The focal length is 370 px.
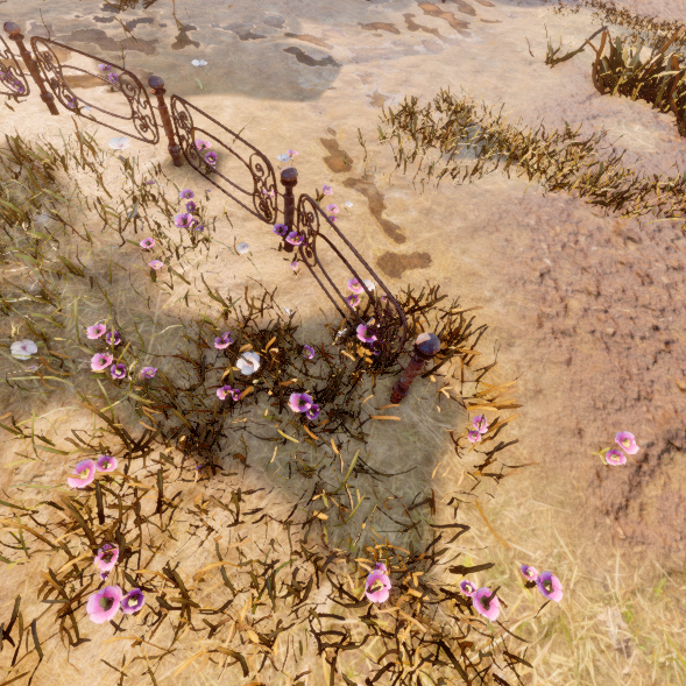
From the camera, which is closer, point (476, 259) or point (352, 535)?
point (352, 535)

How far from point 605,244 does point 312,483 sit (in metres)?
4.63

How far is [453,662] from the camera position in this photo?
2091mm

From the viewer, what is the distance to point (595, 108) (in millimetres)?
6636

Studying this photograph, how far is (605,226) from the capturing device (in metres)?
4.90

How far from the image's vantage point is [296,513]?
8.92 ft

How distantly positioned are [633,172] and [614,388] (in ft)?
11.4

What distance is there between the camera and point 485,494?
2946 mm

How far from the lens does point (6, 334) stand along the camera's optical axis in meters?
3.40

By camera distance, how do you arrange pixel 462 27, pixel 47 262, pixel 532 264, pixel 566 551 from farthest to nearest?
pixel 462 27 → pixel 532 264 → pixel 47 262 → pixel 566 551

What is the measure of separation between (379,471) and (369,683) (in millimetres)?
1224

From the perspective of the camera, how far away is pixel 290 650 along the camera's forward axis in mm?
2301

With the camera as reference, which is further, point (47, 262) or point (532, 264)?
point (532, 264)

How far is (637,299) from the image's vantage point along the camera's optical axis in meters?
4.27

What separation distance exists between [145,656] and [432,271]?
386cm

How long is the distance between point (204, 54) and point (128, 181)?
12.0 feet

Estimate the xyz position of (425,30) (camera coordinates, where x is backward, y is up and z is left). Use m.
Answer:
(-8.09, 6.86, -1.81)

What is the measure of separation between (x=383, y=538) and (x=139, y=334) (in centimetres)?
251

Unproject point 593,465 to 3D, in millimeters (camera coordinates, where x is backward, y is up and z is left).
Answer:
(-3152, -1010, -2070)

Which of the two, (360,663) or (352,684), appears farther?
(360,663)

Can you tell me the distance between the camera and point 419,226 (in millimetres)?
4531

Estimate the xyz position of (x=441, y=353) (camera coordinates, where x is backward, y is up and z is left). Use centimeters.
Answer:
(-343, -9, -90)

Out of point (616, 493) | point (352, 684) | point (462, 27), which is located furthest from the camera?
point (462, 27)
